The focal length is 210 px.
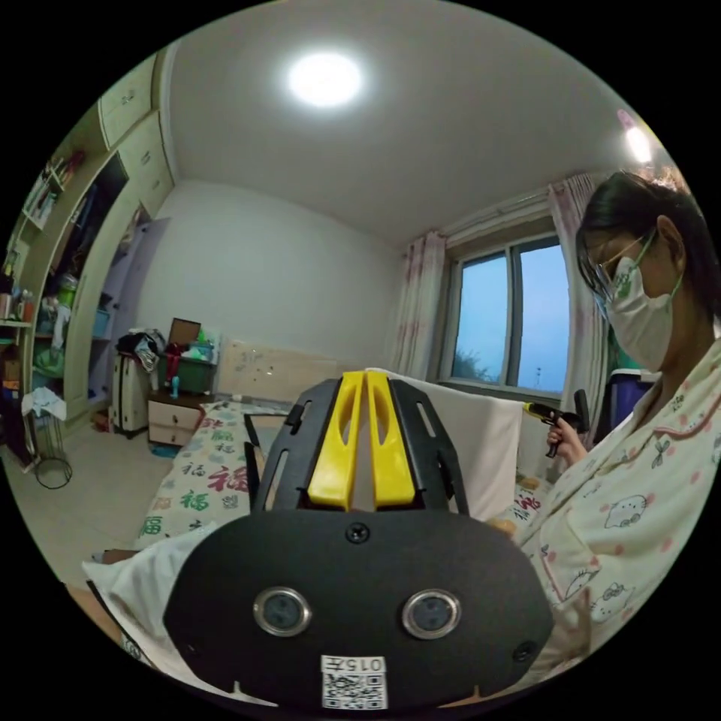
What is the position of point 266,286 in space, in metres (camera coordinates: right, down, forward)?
(-1.294, -1.089, 2.544)

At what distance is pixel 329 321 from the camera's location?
3038 millimetres

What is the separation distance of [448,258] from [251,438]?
3.607 metres

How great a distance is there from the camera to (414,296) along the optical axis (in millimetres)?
3028

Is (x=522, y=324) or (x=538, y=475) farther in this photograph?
(x=522, y=324)

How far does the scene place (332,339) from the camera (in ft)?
10.107

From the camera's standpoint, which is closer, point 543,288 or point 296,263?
point 543,288

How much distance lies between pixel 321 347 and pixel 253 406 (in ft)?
4.156

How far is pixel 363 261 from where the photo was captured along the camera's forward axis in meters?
3.243

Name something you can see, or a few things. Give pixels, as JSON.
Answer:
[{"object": "open wardrobe", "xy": [90, 263]}, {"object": "t-shirt", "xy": [481, 443]}]

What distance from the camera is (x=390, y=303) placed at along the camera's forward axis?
11.733ft

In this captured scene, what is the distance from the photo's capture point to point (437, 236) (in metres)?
2.873

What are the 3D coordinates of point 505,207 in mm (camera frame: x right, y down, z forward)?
(2039, -2275, 2056)

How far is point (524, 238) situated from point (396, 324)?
2.391m

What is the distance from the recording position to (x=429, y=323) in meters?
2.713

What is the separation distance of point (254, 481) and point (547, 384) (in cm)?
275.5

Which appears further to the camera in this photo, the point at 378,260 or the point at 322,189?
the point at 378,260

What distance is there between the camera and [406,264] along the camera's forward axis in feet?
11.133
